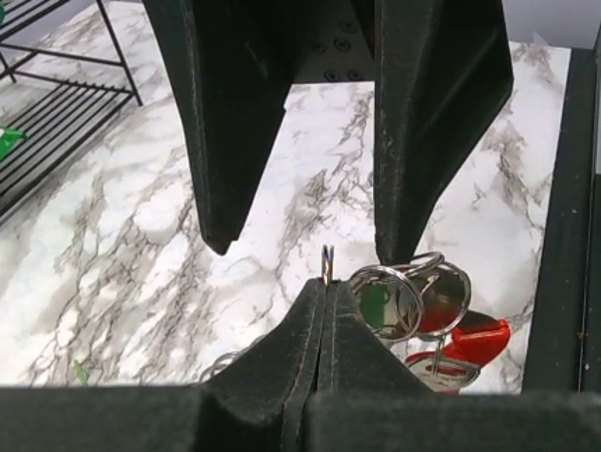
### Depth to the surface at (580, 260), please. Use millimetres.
Looks like 415 millimetres.

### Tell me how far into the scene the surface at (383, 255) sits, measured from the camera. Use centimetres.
The surface at (383, 255) sits about 15.0 centimetres away.

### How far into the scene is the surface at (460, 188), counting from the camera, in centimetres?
The depth is 48.7 centimetres.

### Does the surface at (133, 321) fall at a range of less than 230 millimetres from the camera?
No

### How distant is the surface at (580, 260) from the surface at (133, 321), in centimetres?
Best guess: 35.2 centimetres.

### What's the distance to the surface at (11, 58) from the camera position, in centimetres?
75.8 centimetres or so.

